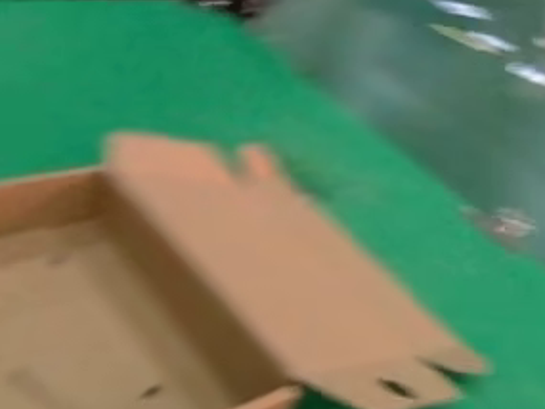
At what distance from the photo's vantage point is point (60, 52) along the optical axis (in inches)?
33.10

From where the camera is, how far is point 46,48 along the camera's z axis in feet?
2.751

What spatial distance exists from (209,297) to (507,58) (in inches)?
137.60

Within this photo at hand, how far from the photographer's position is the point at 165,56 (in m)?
0.920

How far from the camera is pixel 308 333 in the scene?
55.0cm

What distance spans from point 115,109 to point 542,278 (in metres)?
0.461

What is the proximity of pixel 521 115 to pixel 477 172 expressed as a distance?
0.650 meters

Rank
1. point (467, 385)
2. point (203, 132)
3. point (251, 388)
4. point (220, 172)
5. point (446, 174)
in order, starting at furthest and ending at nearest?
1. point (446, 174)
2. point (203, 132)
3. point (220, 172)
4. point (467, 385)
5. point (251, 388)

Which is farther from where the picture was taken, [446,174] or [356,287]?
[446,174]

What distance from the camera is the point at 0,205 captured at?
1.816 ft

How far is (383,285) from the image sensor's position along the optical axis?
26.88 inches

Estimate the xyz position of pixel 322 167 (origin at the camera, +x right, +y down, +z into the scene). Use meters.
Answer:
(0.052, -0.041, 0.827)

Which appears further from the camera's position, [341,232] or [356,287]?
[341,232]

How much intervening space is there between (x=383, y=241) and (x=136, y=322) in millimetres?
287

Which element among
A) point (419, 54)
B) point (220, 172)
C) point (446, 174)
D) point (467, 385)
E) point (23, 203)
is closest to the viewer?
point (23, 203)

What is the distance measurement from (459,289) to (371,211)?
117 millimetres

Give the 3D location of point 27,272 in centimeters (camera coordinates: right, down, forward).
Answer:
(-18.3, 5.1, 55.1)

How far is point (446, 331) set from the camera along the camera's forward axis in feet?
2.166

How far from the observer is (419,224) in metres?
0.796

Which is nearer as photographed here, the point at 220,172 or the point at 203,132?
the point at 220,172

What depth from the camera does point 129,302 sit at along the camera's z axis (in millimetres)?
565

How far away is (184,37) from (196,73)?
0.102m

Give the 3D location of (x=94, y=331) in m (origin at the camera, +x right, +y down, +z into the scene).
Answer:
(-0.126, 0.090, 0.531)
